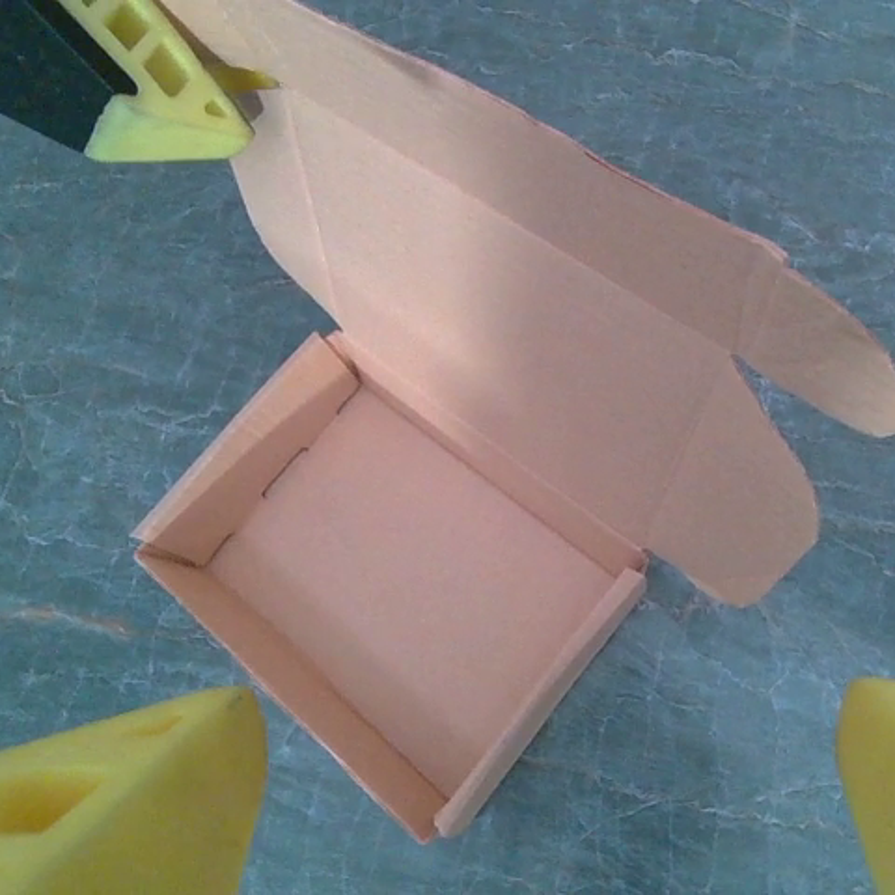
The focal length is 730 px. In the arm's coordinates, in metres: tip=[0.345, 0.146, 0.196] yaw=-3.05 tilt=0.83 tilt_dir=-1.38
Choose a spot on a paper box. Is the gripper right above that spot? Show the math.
Paper box: at (414, 532)
Where the gripper would land: (598, 724)
Offset right in the picture: about -0.071 m
Offset up in the picture: about 0.071 m
Picture right, in the arm's axes = (cos(yaw), sin(yaw)) = (cos(-3.05), sin(-3.05)) = (-0.996, -0.091)
Picture up, in the arm's axes = (-sin(yaw), cos(yaw)) = (0.091, -0.996)
Move = offset right * picture right + offset up * picture up = -0.071 * (-0.996, -0.091) + 0.071 * (0.091, -0.996) = (0.077, -0.064) m
New position = tip + move = (0.345, 0.146) + (0.077, -0.064) = (0.422, 0.082) m
Distance to move = sqrt(0.077^2 + (-0.064)^2) = 0.100 m
Lined up (within 0.02 m)? 0.100 >= 0.02, so no
